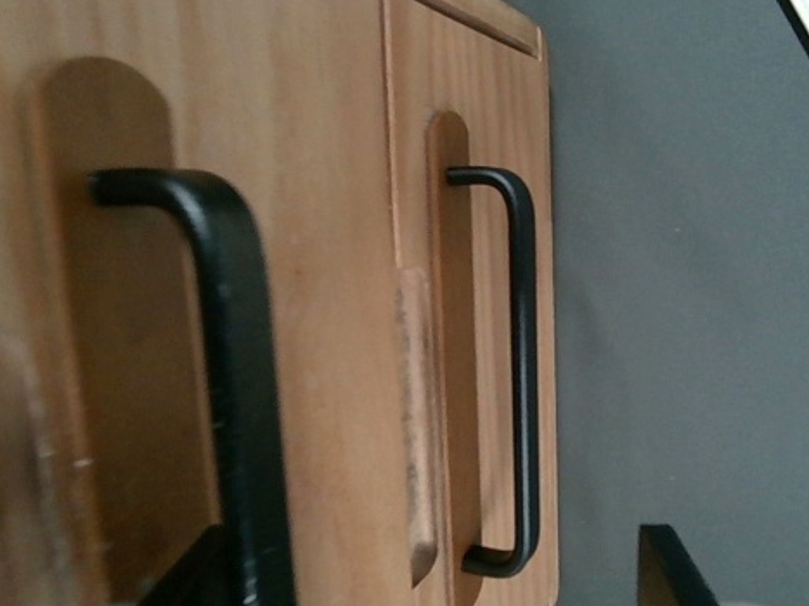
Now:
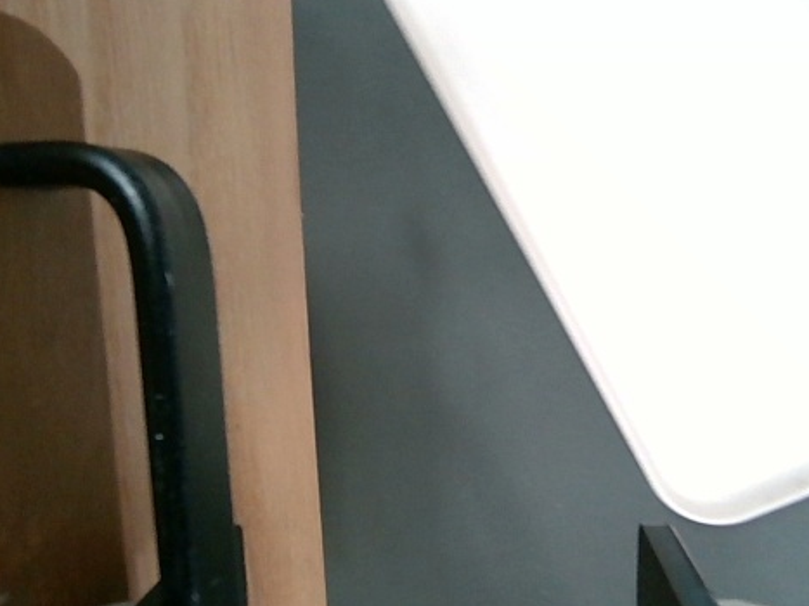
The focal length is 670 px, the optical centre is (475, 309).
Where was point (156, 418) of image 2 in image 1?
on the gripper
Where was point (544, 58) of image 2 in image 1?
out of view
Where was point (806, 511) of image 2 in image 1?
out of view
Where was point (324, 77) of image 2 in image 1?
[658, 32]
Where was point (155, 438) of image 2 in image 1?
on the gripper
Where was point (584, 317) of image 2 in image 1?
out of view
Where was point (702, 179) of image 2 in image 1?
out of view
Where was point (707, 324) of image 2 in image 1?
out of view
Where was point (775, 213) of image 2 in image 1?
out of view
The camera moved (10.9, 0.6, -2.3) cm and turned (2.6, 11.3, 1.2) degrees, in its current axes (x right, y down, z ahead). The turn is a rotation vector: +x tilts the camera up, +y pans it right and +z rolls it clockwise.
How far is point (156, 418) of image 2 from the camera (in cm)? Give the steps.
Same point in image 1: it moves with the camera, so can't triangulate
Depth ≈ 9.9 cm
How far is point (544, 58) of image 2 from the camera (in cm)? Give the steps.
Same point in image 1: out of view, so can't triangulate
Depth ≈ 35.0 cm
